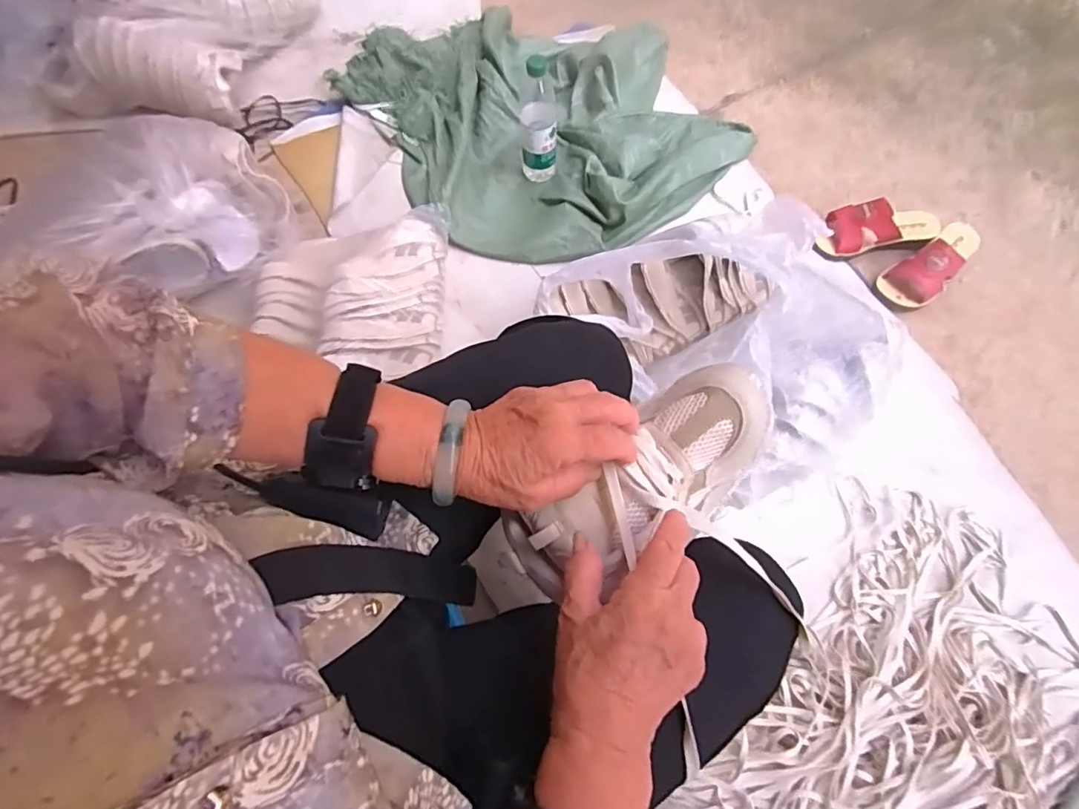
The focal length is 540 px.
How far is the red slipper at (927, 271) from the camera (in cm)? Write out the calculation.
Edge pixels: (884, 301), (978, 233)
Real size parallel to the image plane ~ 19.8 cm
Size in the image = sqrt((978 - 884)**2 + (301 - 233)**2) = 116 px
Depth = focal length * real size / size in the image = 540 * 19.8 / 116 = 92.2 cm
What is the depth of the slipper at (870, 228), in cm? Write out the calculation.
Edge pixels: (814, 246), (939, 219)
Real size parallel to the image plane ~ 22.8 cm
Size in the image = sqrt((939 - 814)**2 + (246 - 219)**2) = 128 px
Depth = focal length * real size / size in the image = 540 * 22.8 / 128 = 96.2 cm
